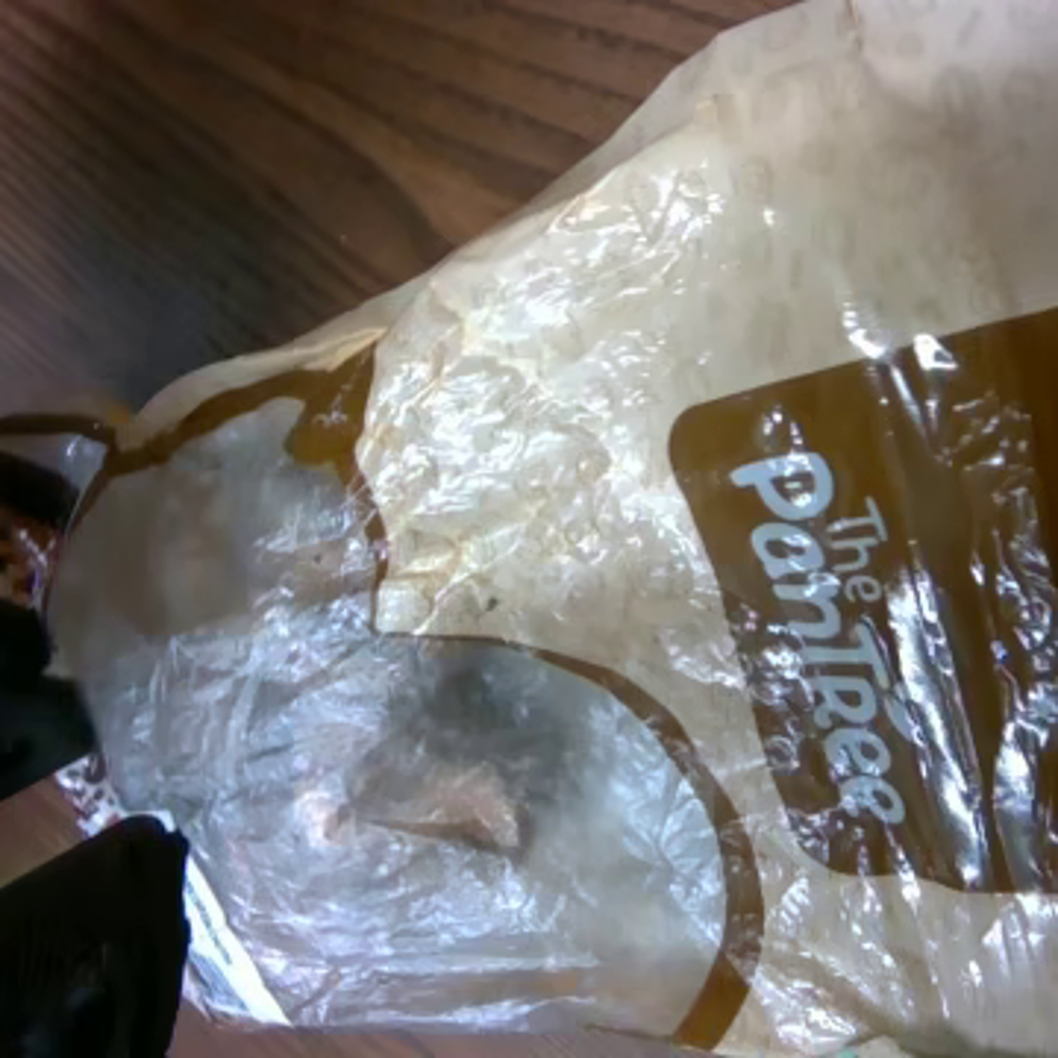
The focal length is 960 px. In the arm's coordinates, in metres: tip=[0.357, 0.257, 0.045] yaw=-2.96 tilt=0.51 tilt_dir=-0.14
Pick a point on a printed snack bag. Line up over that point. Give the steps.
Printed snack bag: at (648, 612)
Where the gripper would land: (800, 712)
Offset right in the picture: about -0.021 m
Offset up in the picture: about 0.011 m
Picture right, in the arm's axes = (cos(yaw), sin(yaw)) = (cos(-2.96), sin(-2.96)) = (-0.984, -0.181)
Picture up, in the arm's axes = (-sin(yaw), cos(yaw)) = (0.181, -0.984)
Move = offset right * picture right + offset up * picture up = -0.021 * (-0.984, -0.181) + 0.011 * (0.181, -0.984) = (0.023, -0.007) m
New position = tip + move = (0.357, 0.257) + (0.023, -0.007) = (0.380, 0.250) m
Distance to move = sqrt(0.023^2 + (-0.007)^2) = 0.024 m
Lined up before moving (within 0.02 m)? 0.024 >= 0.02, so no
